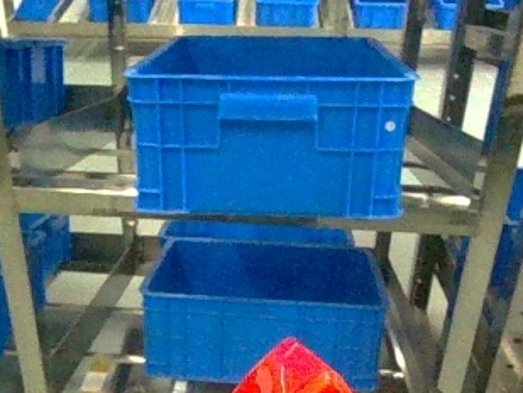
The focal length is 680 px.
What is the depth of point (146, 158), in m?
0.80
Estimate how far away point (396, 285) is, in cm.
157.8
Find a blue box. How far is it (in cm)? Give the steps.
Location: (225, 302)
Endpoints: (145, 307), (383, 321)
Apparent span = sqrt((383 - 145)^2 + (321 - 307)^2) = 238 px
Physical span ≈ 40.5 cm
Depth = focal length * physical span / apparent span = 680 * 40.5 / 238 = 115.7 cm
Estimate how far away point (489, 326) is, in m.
1.12
